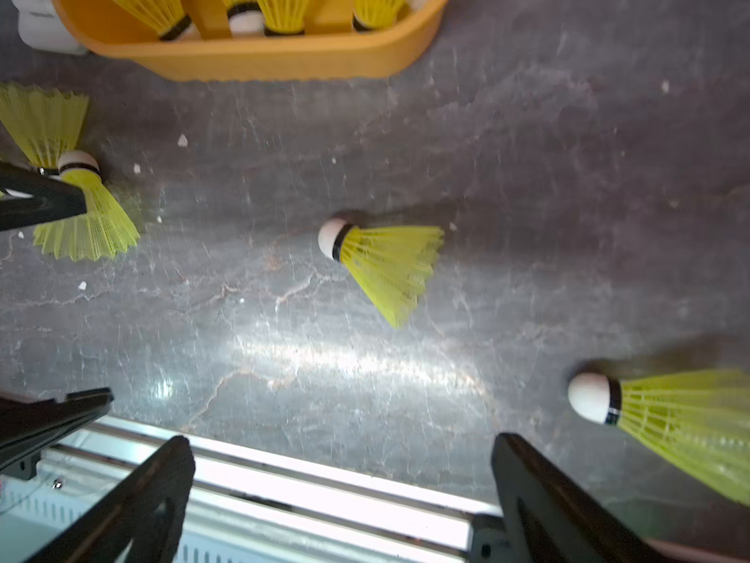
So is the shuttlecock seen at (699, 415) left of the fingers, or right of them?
right
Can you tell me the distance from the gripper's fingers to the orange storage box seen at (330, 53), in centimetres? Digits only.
18.1
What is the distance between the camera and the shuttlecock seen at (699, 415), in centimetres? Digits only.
16.5
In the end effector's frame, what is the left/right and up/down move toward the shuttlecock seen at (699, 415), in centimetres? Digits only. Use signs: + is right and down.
[18.7, 4.7]
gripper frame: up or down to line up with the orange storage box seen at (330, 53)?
up
